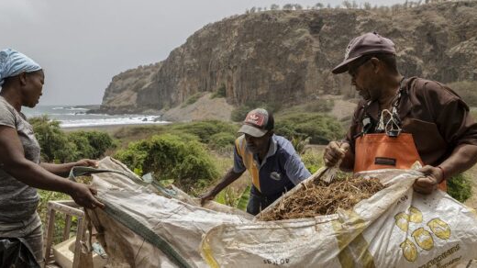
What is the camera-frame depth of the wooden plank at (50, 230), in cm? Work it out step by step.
Edges: (52, 204), (47, 264)
Real size across the view ≈ 40.7 cm
Size in the image = √((52 − 47)² + (264 − 204)²) = 60 px
Focal length ≈ 460 px
Depth = focal length × real size ÷ size in the image = 460 × 40.7 ÷ 60 = 312.0 cm
